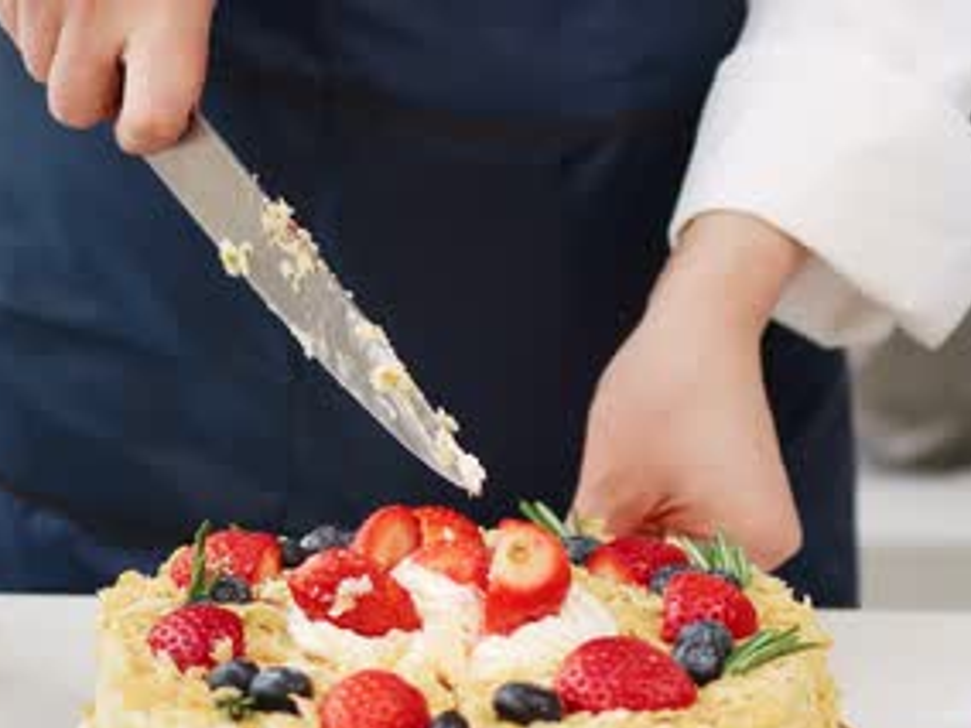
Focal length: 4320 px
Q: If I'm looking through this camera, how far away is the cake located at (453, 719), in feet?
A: 4.2
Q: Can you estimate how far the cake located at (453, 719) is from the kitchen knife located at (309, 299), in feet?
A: 0.8
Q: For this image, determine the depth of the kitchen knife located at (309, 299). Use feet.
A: 4.8
